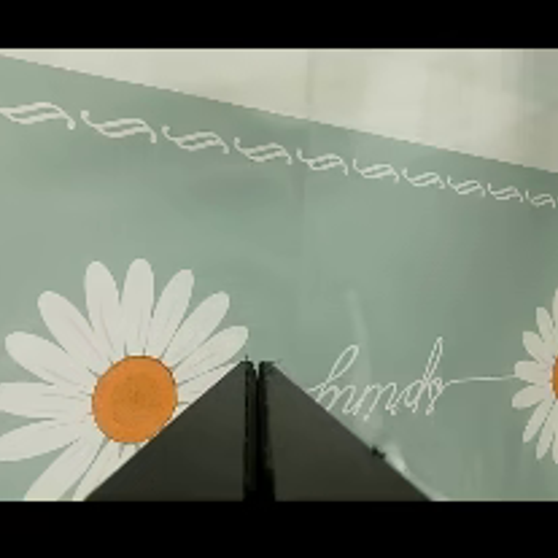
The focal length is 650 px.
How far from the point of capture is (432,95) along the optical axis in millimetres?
360

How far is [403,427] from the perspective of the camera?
0.360 m

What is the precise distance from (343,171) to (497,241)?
0.124 metres

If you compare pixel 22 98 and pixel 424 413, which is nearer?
pixel 22 98

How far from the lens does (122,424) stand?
27.0 centimetres

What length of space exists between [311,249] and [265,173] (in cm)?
4.4

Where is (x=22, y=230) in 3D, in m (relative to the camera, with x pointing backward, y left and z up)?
(-0.244, 0.097, 0.018)

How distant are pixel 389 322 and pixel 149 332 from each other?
0.451 ft

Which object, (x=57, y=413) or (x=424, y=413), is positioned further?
(x=424, y=413)

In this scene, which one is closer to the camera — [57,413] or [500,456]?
[57,413]

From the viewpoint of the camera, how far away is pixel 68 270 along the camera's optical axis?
0.254 metres

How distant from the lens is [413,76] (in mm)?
352

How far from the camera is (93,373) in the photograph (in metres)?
0.261

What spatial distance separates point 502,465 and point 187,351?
23.6 cm

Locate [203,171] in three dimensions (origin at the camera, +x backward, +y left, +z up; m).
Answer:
(-0.285, 0.033, 0.048)

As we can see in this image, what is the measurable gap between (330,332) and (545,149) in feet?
0.661

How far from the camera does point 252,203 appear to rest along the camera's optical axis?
299 mm

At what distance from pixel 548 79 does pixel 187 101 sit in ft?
0.838

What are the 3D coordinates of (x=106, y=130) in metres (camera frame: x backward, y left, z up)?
(-0.260, 0.070, 0.060)

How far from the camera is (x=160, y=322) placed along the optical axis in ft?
0.908

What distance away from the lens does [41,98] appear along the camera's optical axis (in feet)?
0.807
